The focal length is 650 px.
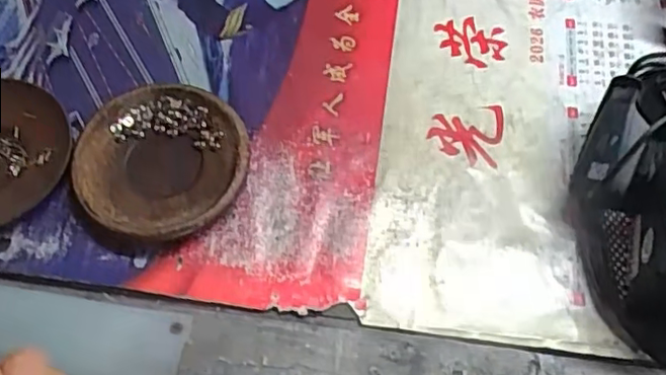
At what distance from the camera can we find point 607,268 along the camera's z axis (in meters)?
0.40

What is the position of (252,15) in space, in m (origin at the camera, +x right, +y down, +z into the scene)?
(-0.060, -0.129, 0.487)

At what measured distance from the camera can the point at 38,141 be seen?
43.6cm

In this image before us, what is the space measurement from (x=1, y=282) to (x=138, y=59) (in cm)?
18.1

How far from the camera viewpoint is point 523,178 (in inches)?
16.89

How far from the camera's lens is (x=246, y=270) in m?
0.40

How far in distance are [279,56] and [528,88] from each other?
0.587 feet

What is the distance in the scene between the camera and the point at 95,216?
1.321ft

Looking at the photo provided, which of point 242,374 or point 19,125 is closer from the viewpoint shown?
point 242,374

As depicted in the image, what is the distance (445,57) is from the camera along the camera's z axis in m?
0.47

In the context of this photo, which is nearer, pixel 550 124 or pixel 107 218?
pixel 107 218

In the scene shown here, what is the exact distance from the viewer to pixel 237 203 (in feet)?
1.36

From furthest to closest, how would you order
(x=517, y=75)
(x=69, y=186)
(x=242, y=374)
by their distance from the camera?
(x=517, y=75), (x=69, y=186), (x=242, y=374)

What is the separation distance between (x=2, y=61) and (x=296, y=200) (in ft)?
0.79

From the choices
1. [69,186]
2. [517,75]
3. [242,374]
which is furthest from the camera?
[517,75]

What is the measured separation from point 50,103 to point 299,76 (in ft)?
0.56

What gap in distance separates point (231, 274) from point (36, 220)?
131 millimetres

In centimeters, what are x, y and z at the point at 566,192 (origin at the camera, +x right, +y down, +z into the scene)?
(15.2, 0.3, 42.3)

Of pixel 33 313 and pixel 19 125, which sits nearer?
pixel 33 313

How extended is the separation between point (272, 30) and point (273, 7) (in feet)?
0.08

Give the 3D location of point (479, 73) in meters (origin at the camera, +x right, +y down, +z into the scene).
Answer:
(0.105, -0.082, 0.466)

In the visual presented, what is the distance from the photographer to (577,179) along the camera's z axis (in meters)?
0.40

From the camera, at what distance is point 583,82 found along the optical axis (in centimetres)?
46.2
